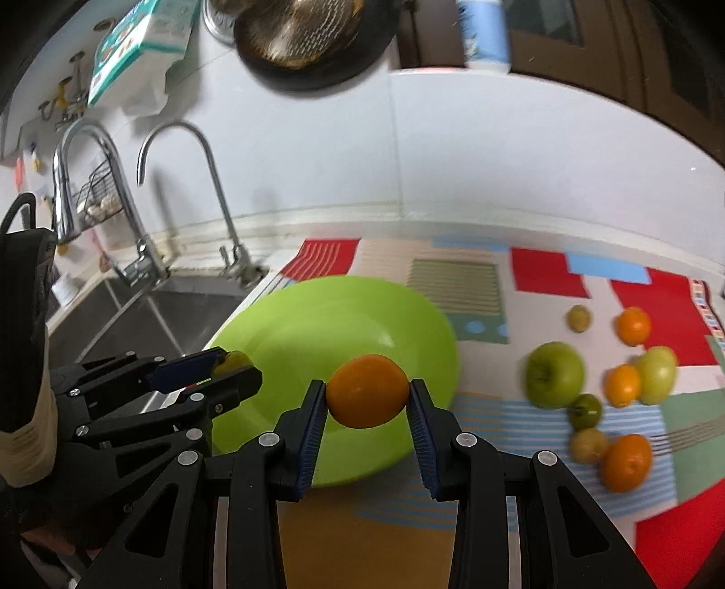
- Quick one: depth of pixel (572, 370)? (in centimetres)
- It's about 15 centimetres away.
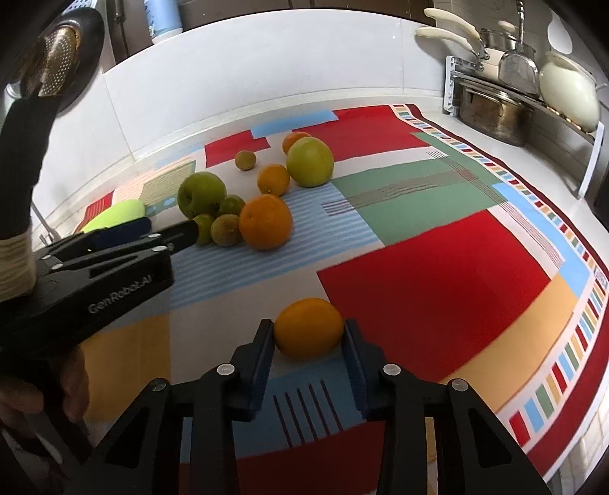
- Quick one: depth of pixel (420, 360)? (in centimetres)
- It's about 11 centimetres away.
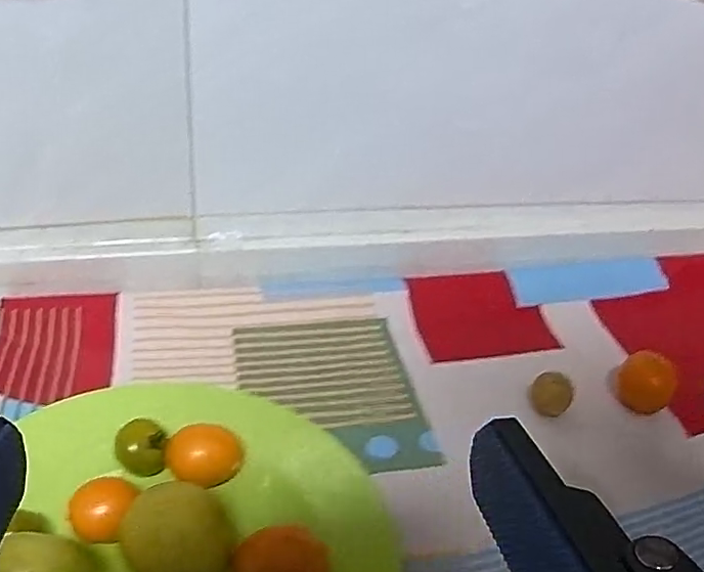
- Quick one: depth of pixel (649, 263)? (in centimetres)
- It's about 52 centimetres away.
